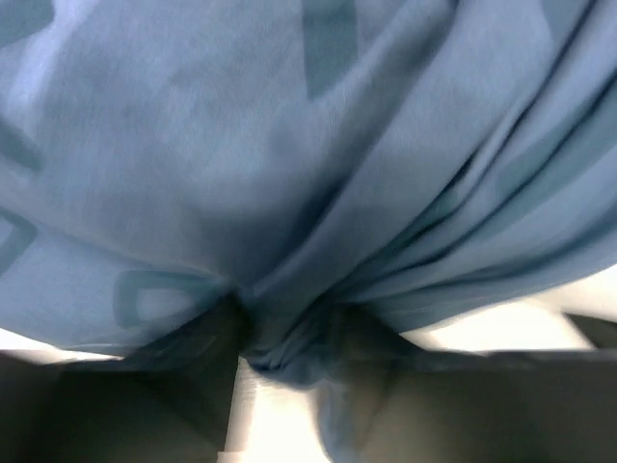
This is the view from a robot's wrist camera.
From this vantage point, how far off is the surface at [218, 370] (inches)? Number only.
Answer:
3.1
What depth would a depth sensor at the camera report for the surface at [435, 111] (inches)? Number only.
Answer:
3.2
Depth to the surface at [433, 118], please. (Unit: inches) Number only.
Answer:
3.2
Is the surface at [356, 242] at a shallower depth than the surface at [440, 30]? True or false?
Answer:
false
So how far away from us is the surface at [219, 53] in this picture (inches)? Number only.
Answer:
3.1
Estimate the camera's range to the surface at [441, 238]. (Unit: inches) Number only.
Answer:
4.0
